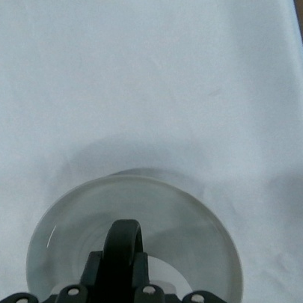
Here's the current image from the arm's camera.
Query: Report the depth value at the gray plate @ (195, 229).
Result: The camera is 0.234 m from the gray plate @ (195, 229).
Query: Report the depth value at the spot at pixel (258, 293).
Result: The camera is 0.243 m from the spot at pixel (258, 293).
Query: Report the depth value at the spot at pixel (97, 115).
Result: The camera is 0.238 m from the spot at pixel (97, 115).
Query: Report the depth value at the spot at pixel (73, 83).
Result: The camera is 0.237 m from the spot at pixel (73, 83).
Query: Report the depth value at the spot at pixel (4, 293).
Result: The camera is 0.263 m from the spot at pixel (4, 293).
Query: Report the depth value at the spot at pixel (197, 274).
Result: The camera is 0.239 m from the spot at pixel (197, 274).
